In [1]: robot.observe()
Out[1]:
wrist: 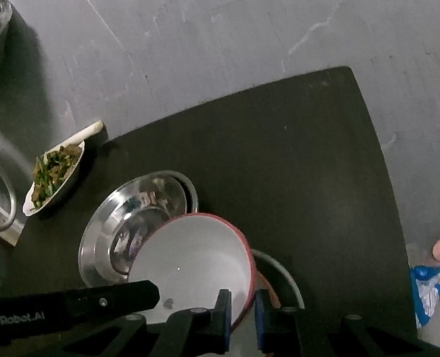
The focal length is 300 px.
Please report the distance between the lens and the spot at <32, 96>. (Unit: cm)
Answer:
53.1
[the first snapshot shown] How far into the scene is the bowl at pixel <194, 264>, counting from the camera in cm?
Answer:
17.5
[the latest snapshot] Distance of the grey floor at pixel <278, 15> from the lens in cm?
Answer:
37.4
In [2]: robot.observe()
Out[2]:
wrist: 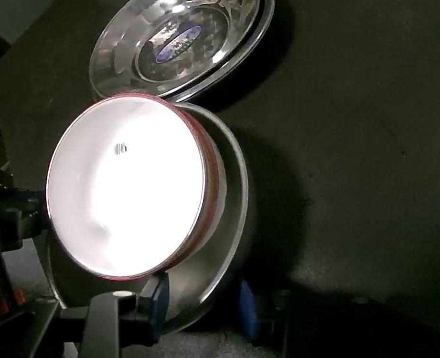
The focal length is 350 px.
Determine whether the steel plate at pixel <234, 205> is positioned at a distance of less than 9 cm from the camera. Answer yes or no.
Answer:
no
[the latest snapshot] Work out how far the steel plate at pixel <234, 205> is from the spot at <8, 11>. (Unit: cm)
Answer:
125.6
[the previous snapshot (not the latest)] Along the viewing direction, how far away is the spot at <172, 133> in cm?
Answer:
48.9
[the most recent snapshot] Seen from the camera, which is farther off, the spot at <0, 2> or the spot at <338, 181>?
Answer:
spot at <0, 2>
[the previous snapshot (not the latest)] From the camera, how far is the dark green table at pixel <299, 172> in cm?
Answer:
30.7
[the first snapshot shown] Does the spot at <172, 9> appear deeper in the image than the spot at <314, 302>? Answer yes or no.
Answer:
yes
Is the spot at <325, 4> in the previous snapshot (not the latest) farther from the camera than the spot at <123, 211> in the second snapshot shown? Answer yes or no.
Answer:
yes
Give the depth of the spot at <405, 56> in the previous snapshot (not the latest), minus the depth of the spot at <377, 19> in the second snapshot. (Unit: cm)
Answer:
14.4
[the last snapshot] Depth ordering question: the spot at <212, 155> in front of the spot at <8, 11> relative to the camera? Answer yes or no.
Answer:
yes
